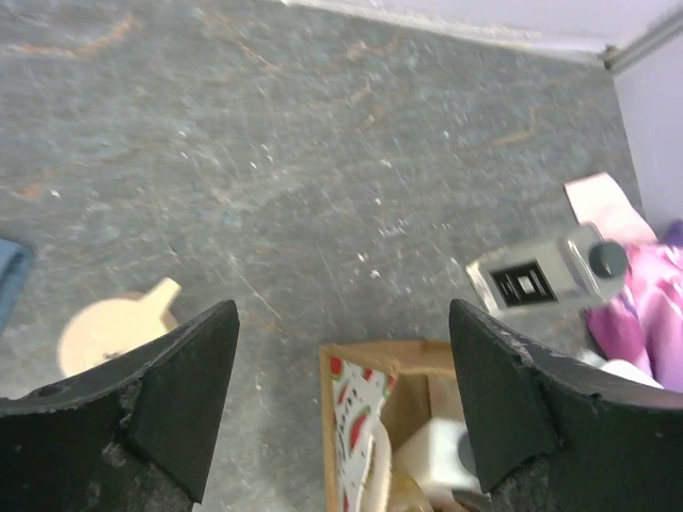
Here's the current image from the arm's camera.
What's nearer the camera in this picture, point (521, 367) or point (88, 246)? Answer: Point (521, 367), it seems.
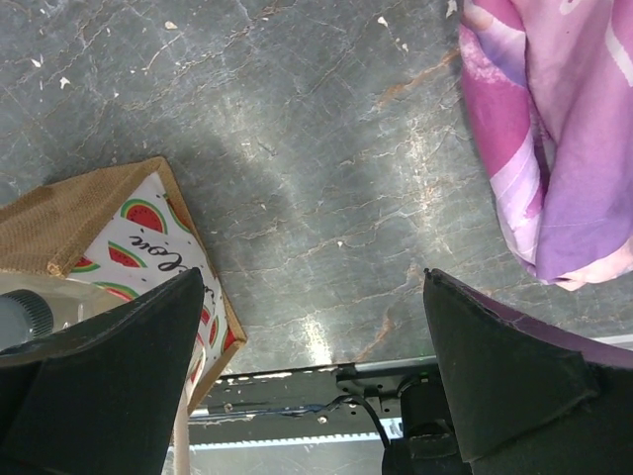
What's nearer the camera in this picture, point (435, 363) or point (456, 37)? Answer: Point (456, 37), it seems.
